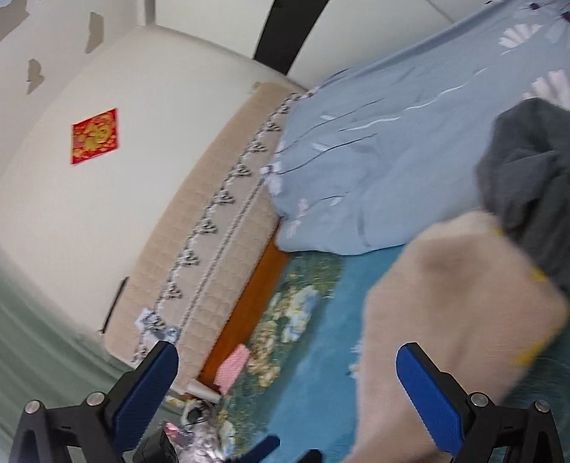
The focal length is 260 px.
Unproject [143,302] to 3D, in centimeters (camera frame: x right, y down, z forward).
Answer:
(-62.1, 29.2, 99.9)

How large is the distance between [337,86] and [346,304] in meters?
0.821

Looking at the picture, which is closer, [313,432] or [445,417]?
[445,417]

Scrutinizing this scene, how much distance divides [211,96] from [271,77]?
18.19 inches

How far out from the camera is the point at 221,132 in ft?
4.387

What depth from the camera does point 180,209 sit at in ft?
3.808

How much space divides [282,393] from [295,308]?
302 mm

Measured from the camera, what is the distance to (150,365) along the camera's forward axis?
0.258ft

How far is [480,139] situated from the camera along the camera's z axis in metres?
0.337

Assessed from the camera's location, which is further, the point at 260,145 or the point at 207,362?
the point at 260,145

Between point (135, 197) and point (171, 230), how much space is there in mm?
339

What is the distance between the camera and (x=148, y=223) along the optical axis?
1209 millimetres

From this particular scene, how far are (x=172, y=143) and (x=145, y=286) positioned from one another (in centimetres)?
80.8

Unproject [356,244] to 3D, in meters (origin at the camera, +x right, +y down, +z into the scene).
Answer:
(0.177, 0.030, 0.640)

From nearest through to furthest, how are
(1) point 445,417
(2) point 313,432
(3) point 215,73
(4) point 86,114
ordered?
1. (1) point 445,417
2. (2) point 313,432
3. (4) point 86,114
4. (3) point 215,73

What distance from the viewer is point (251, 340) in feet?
3.371

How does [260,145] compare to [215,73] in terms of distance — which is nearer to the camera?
[260,145]

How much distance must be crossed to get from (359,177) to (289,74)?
1.331 metres

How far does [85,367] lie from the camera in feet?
2.919

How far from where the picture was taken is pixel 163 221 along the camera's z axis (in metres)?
1.143

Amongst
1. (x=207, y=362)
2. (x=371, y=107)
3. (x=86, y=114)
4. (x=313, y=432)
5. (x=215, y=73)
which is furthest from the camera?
(x=215, y=73)

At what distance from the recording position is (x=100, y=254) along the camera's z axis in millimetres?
1101

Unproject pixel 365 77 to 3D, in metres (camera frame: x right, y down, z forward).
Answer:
(0.291, -0.579, 0.821)
